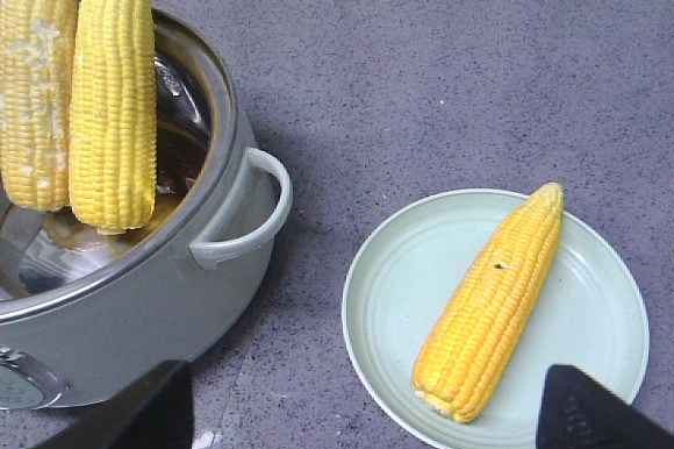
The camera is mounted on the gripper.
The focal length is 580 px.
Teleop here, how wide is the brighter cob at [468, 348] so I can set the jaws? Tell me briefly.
The width across the brighter cob at [468, 348] works out to 4.5 cm.

